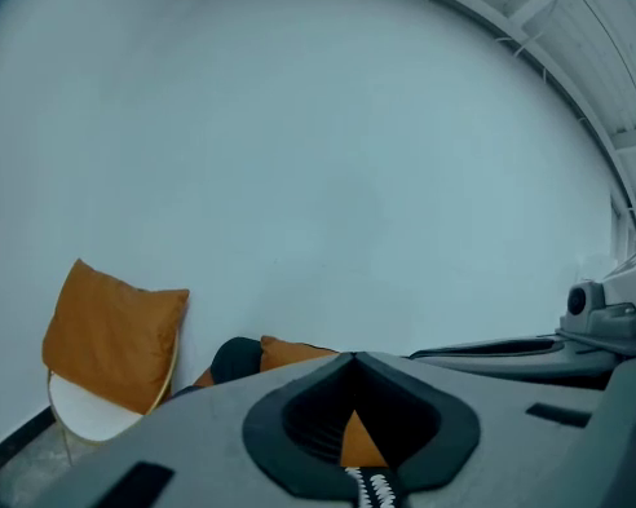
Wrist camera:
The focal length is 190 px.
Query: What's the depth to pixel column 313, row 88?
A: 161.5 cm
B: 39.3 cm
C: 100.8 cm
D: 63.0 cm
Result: D
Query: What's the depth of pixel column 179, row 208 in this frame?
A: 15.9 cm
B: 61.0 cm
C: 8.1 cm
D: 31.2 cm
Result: B
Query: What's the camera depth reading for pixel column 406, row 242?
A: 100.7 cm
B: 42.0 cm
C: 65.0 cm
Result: C
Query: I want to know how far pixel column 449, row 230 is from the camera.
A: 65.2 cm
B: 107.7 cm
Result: A
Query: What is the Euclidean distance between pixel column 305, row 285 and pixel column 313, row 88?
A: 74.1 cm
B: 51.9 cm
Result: A
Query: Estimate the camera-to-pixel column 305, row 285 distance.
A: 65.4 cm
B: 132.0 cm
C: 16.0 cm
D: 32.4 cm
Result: A
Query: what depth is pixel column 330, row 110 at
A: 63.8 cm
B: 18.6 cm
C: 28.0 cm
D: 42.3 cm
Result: A
